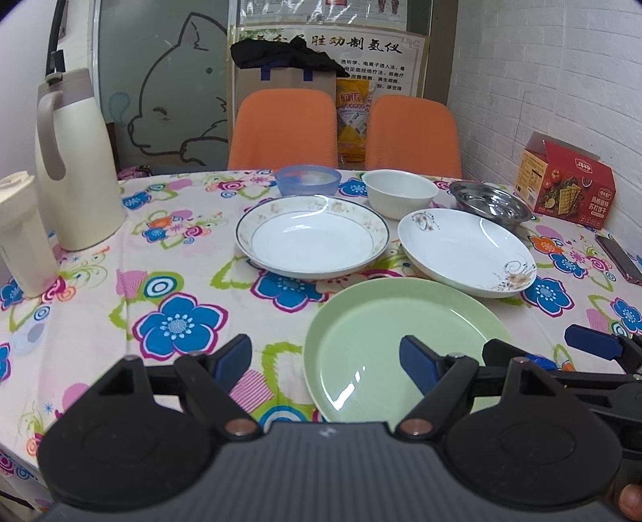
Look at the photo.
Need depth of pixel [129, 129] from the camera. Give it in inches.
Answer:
Around 48.0 in.
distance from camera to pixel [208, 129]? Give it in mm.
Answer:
Estimated at 1308 mm.
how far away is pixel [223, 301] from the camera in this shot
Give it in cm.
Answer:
Estimated at 26.4 cm.
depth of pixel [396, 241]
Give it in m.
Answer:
0.367 m, roughly.
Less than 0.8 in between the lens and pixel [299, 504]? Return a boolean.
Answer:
False
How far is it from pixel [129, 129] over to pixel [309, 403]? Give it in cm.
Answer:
Close to 171.0 cm.
